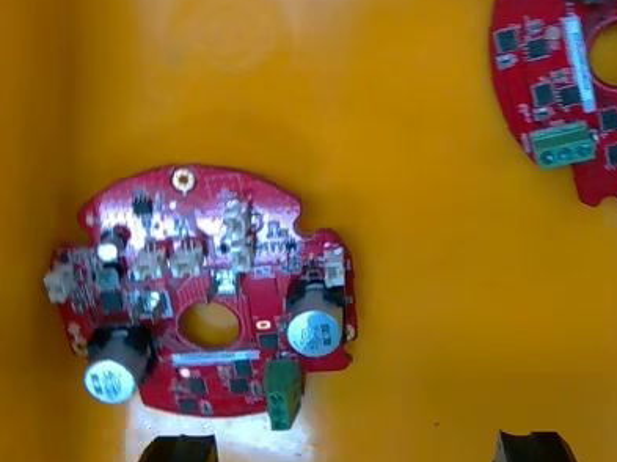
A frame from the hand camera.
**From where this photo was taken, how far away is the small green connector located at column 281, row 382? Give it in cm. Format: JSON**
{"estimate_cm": 19.0}

